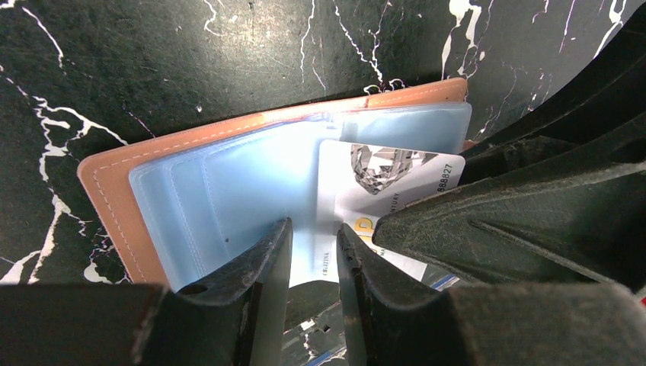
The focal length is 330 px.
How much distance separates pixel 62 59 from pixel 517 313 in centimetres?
10.7

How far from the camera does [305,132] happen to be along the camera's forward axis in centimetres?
12.5

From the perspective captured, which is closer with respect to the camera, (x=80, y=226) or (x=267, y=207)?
(x=80, y=226)

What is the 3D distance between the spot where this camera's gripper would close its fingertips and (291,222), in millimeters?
11

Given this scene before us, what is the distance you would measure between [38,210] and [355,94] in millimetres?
115

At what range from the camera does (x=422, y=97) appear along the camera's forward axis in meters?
0.15

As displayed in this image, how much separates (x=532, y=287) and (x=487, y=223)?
0.09 meters

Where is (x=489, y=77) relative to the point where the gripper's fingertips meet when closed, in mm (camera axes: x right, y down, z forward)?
(93, -75, 23)

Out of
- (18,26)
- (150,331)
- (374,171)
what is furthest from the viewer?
(374,171)

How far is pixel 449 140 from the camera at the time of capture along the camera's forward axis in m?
0.14

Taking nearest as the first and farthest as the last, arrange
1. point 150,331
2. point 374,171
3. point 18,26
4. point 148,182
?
point 150,331
point 18,26
point 148,182
point 374,171

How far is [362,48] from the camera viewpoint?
0.406 ft

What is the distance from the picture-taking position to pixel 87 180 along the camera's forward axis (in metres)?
0.10

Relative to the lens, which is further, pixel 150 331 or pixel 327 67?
pixel 327 67

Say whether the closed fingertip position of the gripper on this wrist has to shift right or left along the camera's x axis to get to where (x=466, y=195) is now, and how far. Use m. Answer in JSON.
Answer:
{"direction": "right", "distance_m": 0.053}

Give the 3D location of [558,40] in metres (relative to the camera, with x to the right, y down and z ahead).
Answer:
(0.137, -0.083, 0.184)

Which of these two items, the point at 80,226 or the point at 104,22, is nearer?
the point at 104,22

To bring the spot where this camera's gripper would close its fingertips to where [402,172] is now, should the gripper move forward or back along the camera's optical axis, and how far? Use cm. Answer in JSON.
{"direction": "back", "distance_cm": 2.1}

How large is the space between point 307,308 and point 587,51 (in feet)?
0.80

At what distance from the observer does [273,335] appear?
92mm

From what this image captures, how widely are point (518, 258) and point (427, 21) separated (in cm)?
9.7

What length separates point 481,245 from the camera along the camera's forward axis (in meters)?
0.12

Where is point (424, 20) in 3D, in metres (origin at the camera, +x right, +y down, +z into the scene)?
(0.043, -0.066, 0.131)

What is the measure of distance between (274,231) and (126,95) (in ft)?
0.22

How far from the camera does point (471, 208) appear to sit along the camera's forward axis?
0.11 meters

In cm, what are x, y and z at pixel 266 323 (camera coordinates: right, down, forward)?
(-1.3, 3.4, 8.1)

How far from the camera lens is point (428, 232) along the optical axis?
0.393 feet
